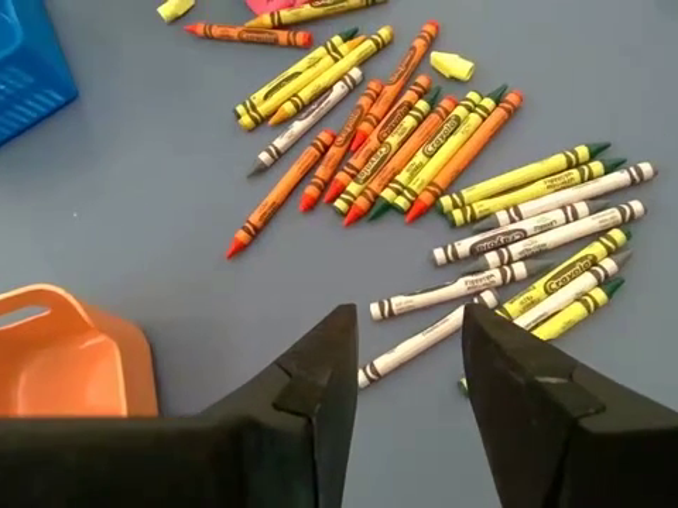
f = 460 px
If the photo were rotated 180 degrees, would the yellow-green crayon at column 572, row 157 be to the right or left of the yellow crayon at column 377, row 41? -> Left.
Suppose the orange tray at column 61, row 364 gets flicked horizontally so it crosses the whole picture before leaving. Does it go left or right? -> Right.
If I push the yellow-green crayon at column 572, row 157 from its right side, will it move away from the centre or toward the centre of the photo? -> Toward the centre.
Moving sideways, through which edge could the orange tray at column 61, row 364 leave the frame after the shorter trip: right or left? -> Left.
